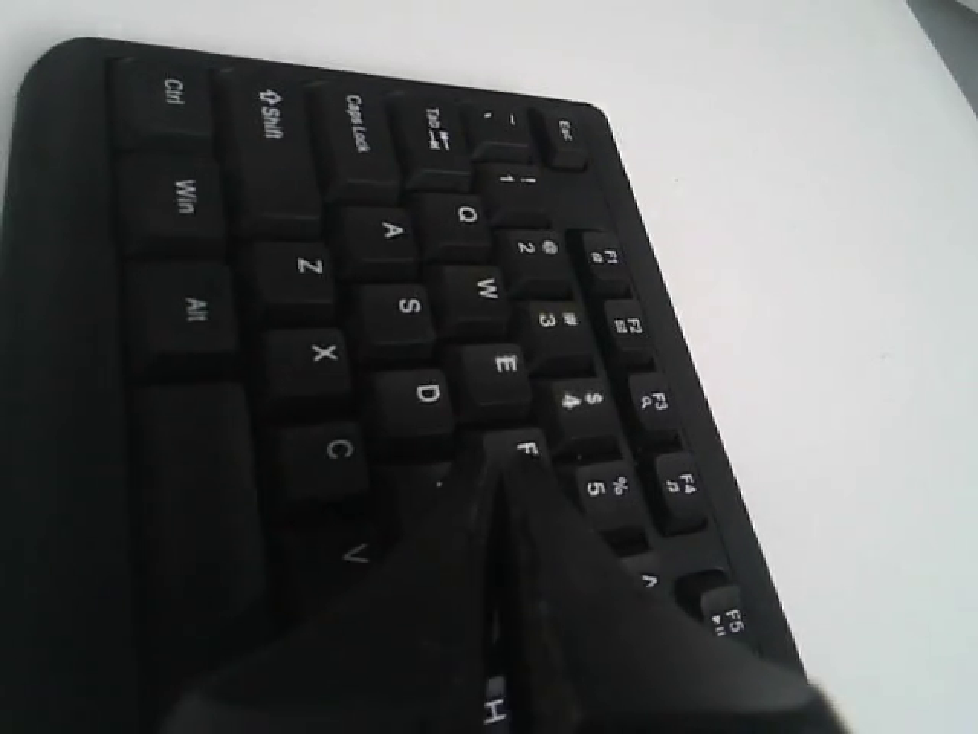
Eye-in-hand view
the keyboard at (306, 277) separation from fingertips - 6 centimetres
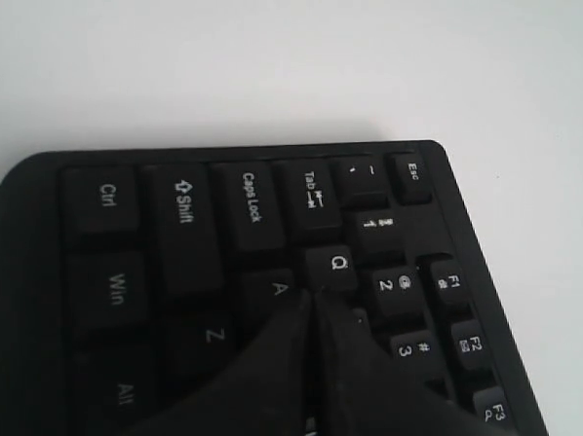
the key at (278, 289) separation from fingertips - 2 centimetres
